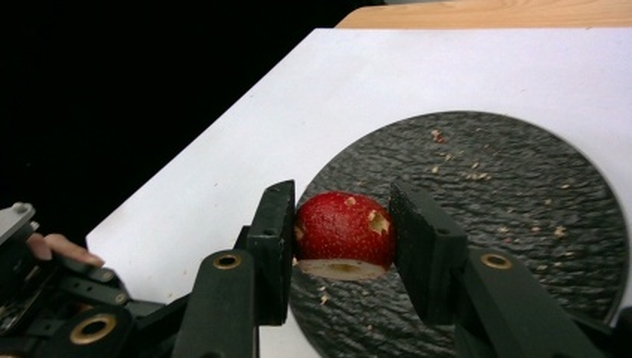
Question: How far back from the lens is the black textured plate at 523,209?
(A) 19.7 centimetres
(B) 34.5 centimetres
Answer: A

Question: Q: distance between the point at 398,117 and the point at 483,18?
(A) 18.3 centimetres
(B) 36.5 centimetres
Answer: A

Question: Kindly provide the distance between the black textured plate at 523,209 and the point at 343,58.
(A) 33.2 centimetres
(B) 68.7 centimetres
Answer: A

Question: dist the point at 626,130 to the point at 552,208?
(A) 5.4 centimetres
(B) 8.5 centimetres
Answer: B

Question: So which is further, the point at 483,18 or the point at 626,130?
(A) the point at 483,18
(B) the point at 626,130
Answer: A

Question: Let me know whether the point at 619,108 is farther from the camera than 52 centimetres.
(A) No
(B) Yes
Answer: A

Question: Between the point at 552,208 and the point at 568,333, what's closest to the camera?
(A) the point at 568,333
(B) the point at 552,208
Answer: A

